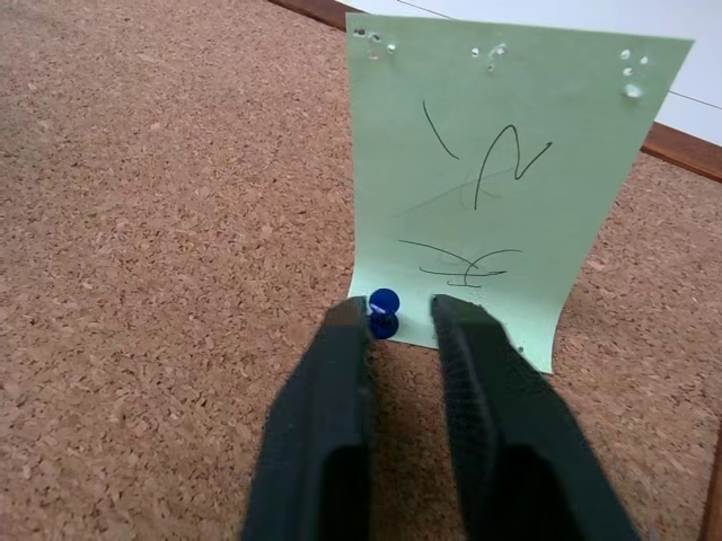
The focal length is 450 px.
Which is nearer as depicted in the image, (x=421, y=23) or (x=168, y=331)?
(x=421, y=23)

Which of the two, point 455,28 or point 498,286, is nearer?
point 455,28

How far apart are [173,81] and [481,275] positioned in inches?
5.28

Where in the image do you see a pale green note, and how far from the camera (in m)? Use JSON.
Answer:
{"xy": [496, 170], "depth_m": 0.087}

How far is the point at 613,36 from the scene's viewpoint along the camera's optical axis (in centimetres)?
7.0

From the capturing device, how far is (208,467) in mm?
86

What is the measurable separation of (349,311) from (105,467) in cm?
5.6

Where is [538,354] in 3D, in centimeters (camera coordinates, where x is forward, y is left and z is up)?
(10.4, -4.3, -2.0)

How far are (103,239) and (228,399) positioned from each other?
59mm

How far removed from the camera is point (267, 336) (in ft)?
0.34

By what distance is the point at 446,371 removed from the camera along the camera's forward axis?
84mm

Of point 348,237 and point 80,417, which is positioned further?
point 348,237

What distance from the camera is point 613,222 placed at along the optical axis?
0.434ft

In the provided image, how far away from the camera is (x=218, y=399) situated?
0.308ft

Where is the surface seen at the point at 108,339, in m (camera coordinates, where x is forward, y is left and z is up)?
(0.100, 0.056, -0.016)

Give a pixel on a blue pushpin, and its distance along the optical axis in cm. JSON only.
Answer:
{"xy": [385, 313], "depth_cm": 10.0}

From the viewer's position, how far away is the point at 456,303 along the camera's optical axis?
0.10 m

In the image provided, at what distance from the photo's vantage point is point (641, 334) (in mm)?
109

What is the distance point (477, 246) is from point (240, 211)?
67mm
